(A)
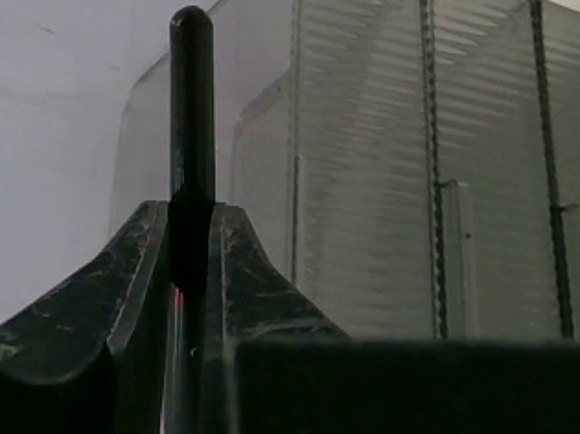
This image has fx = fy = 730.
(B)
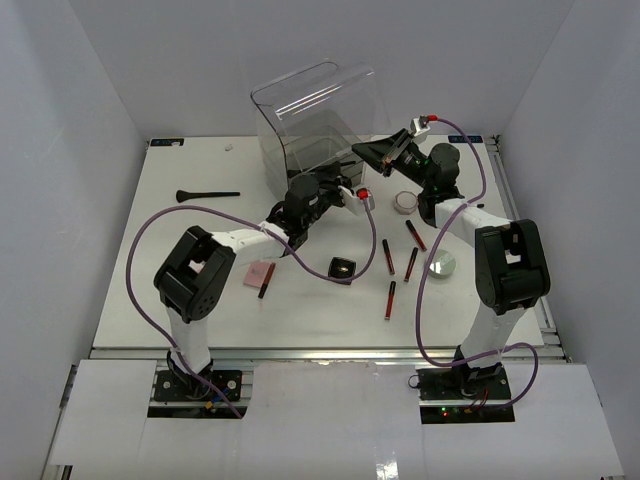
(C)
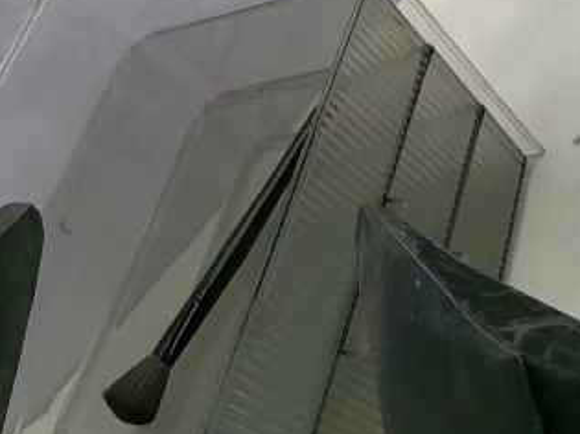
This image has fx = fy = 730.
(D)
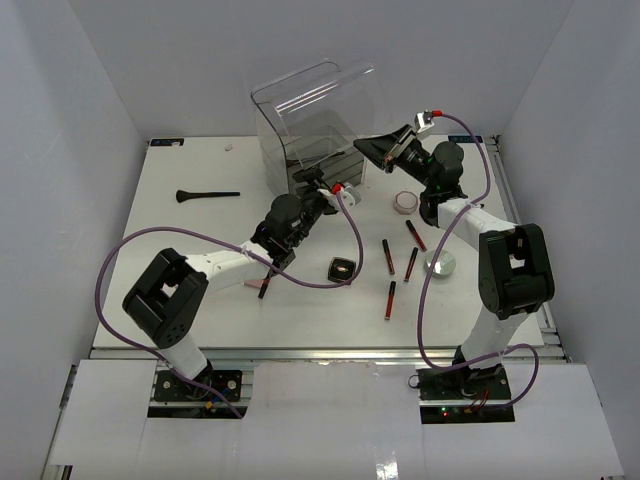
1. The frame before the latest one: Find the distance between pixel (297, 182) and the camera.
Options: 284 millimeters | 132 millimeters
284 millimeters
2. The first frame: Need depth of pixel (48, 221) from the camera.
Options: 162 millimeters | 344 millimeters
344 millimeters
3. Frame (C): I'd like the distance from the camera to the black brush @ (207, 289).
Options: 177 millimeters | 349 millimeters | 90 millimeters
349 millimeters
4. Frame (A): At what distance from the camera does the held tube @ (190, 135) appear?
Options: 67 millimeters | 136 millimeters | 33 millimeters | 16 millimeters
136 millimeters
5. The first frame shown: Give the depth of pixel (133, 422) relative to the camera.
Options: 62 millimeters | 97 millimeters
97 millimeters
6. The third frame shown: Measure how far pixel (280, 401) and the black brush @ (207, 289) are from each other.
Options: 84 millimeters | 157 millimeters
84 millimeters
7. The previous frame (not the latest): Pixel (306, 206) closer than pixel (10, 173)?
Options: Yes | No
Yes
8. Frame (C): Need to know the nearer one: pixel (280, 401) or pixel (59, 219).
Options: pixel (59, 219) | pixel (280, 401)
pixel (280, 401)
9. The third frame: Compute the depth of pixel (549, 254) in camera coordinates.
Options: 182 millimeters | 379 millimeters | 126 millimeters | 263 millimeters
379 millimeters
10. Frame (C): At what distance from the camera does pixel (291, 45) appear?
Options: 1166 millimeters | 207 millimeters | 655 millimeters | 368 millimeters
368 millimeters
